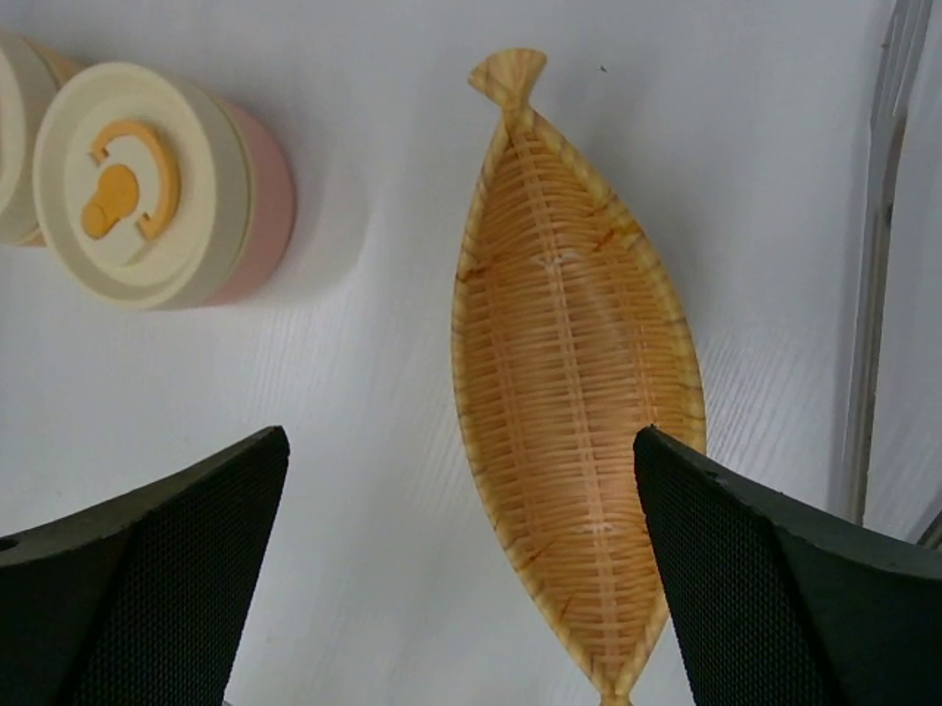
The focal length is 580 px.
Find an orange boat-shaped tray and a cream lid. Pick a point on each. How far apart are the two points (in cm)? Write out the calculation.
Orange boat-shaped tray: pixel (574, 356), depth ≈ 27.3 cm
Cream lid: pixel (139, 168), depth ≈ 26.8 cm
Offset in the image plane ≈ 22.3 cm
Depth offset = 27.3 - 26.8 = 0.5 cm
Total distance = sqrt(offset in the image plane^2 + depth offset^2) = sqrt(22.3^2 + 0.5^2) = 22.3 cm
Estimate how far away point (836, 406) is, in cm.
25.1
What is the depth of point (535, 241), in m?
0.265
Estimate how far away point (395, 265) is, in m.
0.306
